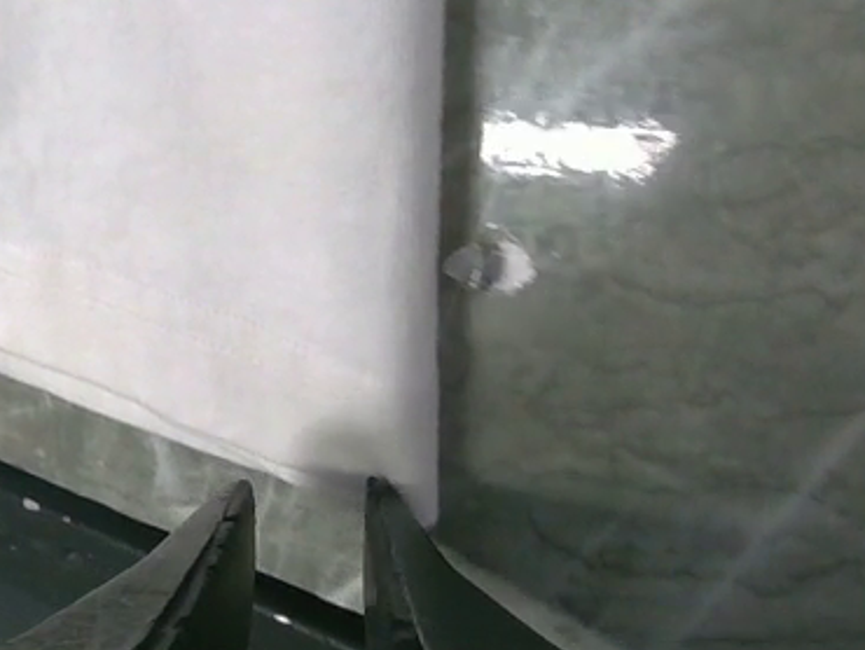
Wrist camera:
Counting only the direction the gripper points, the white cloth at (64, 113) is ahead of the jaw tips by 5 cm.
From the hand's current position, the white cloth at (64, 113) is to the left.
